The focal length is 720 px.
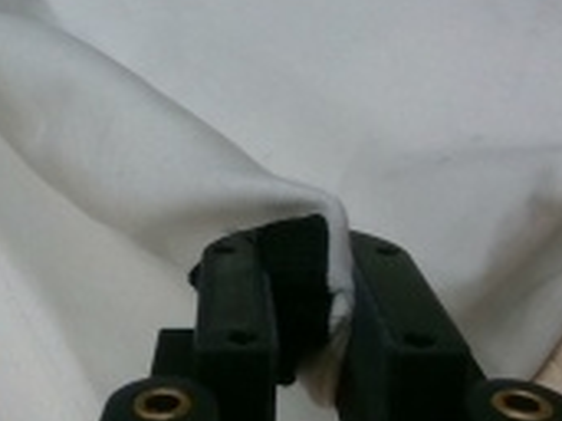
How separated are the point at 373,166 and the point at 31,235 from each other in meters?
0.089

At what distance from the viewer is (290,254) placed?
0.096m

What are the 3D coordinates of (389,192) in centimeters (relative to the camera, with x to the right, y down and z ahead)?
(2.4, -0.4, 16.5)

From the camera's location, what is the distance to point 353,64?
0.193 m

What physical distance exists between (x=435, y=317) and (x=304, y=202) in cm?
3.2

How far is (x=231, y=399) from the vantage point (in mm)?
71

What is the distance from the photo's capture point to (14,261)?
18.1cm

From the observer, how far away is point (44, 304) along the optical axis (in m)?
0.170

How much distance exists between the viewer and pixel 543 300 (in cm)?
12.5

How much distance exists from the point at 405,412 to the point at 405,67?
0.132 m

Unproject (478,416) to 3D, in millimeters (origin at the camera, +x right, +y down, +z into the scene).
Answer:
(19, 20, 69)

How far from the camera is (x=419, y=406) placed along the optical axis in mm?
73

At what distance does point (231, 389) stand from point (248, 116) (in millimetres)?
123

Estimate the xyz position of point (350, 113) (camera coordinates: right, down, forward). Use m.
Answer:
(0.017, -0.024, 0.182)

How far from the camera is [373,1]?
0.685ft

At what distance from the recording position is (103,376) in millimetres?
153

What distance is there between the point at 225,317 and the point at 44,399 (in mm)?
92
